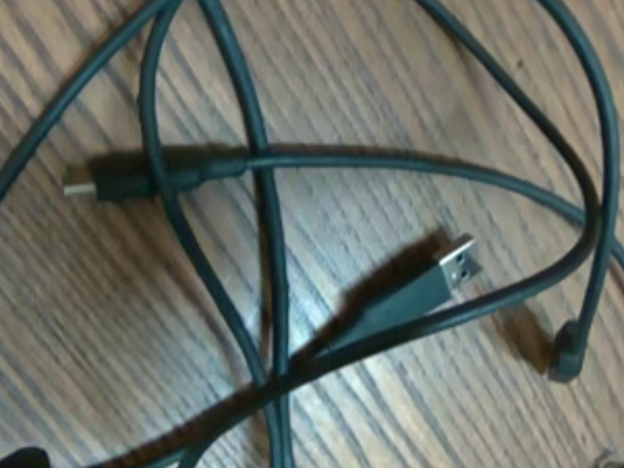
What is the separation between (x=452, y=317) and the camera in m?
0.173

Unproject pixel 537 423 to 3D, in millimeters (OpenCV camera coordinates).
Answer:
(73, 61, 212)

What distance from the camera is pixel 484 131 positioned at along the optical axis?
0.195m

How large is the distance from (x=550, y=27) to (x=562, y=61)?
1.1cm

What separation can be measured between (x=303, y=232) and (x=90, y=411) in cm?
6.8

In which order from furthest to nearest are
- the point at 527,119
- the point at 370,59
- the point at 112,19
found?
the point at 527,119
the point at 370,59
the point at 112,19

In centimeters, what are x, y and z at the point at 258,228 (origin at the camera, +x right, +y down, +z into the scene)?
(-1.4, -0.1, 17.2)

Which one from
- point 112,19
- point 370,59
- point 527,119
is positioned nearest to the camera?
point 112,19

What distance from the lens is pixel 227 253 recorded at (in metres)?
0.170

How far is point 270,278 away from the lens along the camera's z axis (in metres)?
0.174

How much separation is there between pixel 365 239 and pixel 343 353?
0.103 feet

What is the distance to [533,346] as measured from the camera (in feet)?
0.685

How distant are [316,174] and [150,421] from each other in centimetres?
7.5

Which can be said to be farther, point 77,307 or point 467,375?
point 467,375

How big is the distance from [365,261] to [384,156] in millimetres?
29

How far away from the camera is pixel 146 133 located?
156 millimetres

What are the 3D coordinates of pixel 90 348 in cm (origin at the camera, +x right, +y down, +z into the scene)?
(-5.2, 2.7, 16.0)

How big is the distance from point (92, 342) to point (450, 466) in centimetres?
11.2

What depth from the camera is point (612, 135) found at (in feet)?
0.664

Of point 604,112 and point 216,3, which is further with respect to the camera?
point 604,112

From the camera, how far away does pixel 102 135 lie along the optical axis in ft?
0.513

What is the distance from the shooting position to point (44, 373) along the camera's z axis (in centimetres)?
15.7
